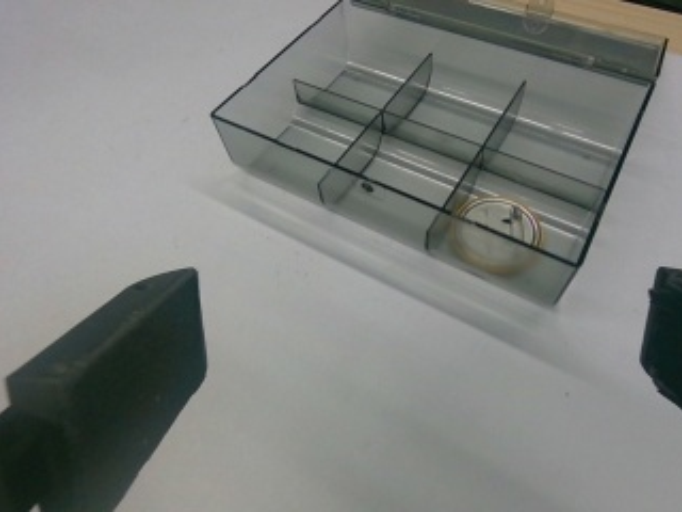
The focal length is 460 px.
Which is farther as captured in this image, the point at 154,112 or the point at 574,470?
the point at 154,112

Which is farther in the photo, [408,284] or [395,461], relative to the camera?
[408,284]

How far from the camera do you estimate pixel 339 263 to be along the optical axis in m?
0.229

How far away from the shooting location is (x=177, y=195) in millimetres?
266

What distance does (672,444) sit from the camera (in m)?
0.167

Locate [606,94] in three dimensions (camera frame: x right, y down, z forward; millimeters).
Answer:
(144, -88, 239)

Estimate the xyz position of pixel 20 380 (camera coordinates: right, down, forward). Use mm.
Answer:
(-39, 15, 59)

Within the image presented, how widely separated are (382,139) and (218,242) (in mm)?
108

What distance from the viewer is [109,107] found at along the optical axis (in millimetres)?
317

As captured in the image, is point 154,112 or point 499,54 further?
point 154,112

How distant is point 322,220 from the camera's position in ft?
0.806

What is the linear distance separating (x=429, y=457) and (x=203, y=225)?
0.161 meters

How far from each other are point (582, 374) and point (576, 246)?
0.063 meters

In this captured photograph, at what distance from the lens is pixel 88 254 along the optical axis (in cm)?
24.8

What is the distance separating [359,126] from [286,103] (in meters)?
0.045

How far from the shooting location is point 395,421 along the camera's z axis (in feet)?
0.604

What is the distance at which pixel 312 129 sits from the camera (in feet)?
0.928

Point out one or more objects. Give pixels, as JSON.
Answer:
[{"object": "small round disc", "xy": [499, 231]}, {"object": "box", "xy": [280, 135]}]
